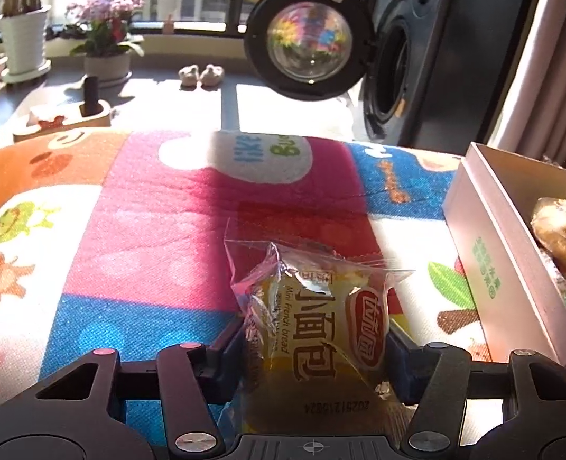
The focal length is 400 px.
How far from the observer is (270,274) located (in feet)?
0.44

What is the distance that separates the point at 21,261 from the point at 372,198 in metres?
0.26

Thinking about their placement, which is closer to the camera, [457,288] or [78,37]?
[457,288]

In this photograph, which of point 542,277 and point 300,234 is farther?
point 300,234

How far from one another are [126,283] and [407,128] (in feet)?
3.22

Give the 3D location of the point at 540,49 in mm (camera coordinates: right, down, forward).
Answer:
(404, -290, 479)

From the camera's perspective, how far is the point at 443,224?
29.9 centimetres

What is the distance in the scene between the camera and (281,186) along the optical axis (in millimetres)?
298

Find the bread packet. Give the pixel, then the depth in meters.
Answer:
[311,332], 0.118 meters

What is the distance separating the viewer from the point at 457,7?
2.498ft

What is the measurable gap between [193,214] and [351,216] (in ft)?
0.38

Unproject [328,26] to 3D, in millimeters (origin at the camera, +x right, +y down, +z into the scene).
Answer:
(164, -778, 1355)

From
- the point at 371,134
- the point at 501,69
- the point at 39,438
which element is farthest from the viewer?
the point at 371,134

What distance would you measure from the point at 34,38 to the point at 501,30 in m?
2.20

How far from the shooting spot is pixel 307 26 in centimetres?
137.6

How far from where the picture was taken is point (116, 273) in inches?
8.31

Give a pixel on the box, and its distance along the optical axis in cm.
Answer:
(496, 264), 21.8 cm

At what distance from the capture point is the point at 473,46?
694 millimetres

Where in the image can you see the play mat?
[152,221]

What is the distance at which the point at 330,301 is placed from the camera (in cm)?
12.2
